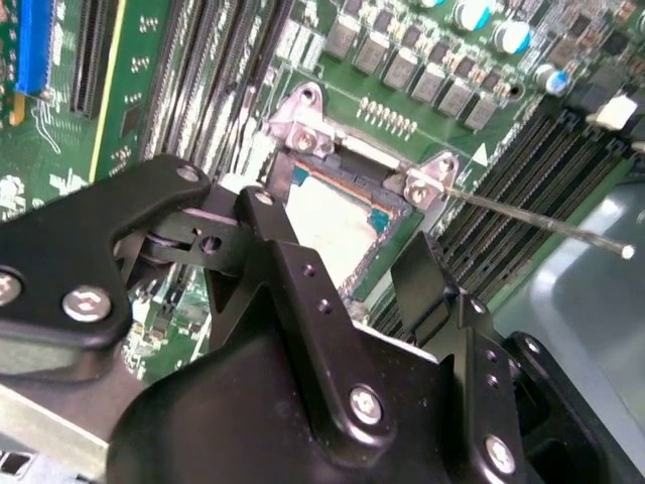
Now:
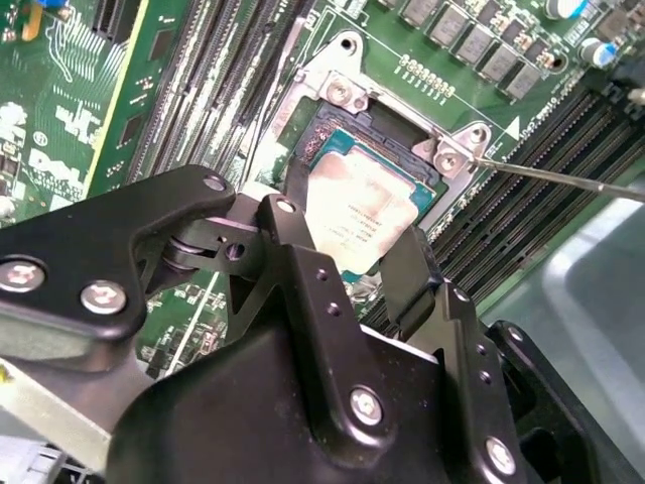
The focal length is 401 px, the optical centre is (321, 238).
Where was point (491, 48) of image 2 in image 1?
[444, 87]
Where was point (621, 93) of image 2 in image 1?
[576, 118]
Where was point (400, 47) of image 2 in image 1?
[358, 92]
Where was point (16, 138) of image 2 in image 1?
[18, 206]
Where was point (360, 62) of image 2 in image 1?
[322, 109]
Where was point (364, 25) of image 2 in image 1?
[320, 76]
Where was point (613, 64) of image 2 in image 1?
[569, 88]
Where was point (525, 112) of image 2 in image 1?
[490, 139]
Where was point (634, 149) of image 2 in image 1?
[602, 165]
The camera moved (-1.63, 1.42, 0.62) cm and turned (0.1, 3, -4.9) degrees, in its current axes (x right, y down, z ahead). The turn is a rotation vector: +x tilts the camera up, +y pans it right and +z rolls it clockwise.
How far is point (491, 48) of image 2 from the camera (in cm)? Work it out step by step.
Same point in image 1: (444, 87)
Lens distortion: small
Without the rotation = (444, 87) rotated by (-0.1, -3, 4.9) degrees = (433, 100)
Disparity in x = 433 − 491 = -58 px
Pixels from centre = 433 − 321 = 112 px
Depth = (focal length × move right − pixels from centre × move ahead) / disparity = (401 × (-1.63) − 112 × 0.62) / (-58) = (-653.63 − 69.44) / (-58) = -723.07 / (-58) = 12.5 cm
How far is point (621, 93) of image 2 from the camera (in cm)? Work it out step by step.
Same point in image 1: (576, 118)
Lens distortion: small
Without the rotation = (576, 118) rotated by (-0.1, -3, 4.9) degrees = (556, 143)
Disparity in x = 556 − 621 = -65 px
Pixels from centre = 556 − 321 = 235 px
Depth = (focal length × move right − pixels from centre × move ahead) / disparity = (401 × (-1.63) − 235 × 0.62) / (-65) = (-653.63 − 145.7) / (-65) = -799.33 / (-65) = 12.3 cm
